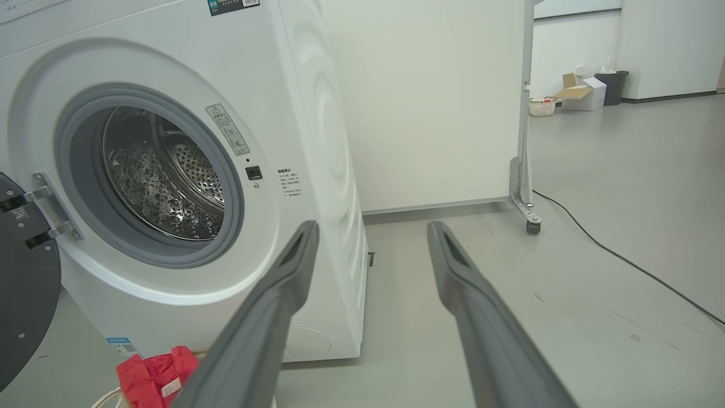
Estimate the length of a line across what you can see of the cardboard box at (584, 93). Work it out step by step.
True size ≈ 38.8 cm
Endpoints: (562, 90), (603, 96)
Size in pixels = √((603 - 562)² + (96 - 90)²) = 41 px
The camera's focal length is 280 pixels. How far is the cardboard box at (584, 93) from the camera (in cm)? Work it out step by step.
Depth = focal length · true size / size in pixels = 280 · 38.8 / 41 = 265.0 cm
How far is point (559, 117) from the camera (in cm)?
244.8
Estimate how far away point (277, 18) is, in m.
0.346
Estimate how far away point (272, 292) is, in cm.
7.5
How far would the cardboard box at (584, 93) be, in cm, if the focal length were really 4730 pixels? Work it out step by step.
Depth = focal length · true size / size in pixels = 4730 · 38.8 / 41 = 4476.2 cm
